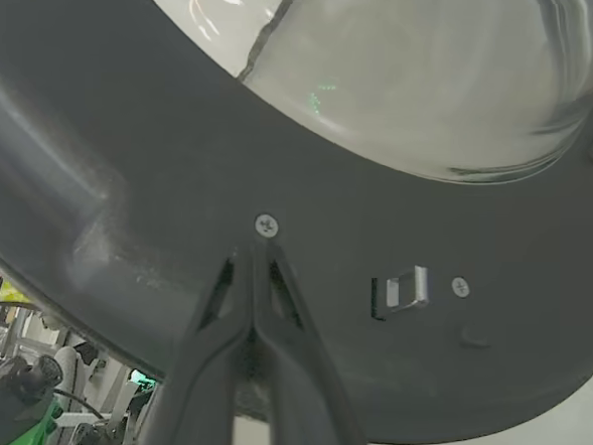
Operator: Along the viewing direction, how far away is the spot at pixel (428,391), in mm? A rough figure will do.
Robot: Approx. 134 mm
Operator: Camera distance of the spot at pixel (403,238), in mm? A rough figure will do.
Robot: Approx. 149 mm
Operator: What's the camera depth reading for the spot at pixel (430,317), in mm? A rough figure will do.
Robot: Approx. 140 mm
